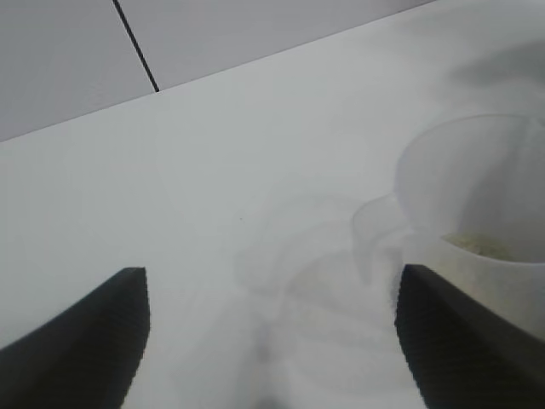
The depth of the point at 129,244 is 0.27 metres.
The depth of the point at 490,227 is 0.22 metres.
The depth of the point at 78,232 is 0.28 metres.
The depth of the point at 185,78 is 0.40 metres.
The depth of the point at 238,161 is 0.31 metres.
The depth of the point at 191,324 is 0.22 metres.
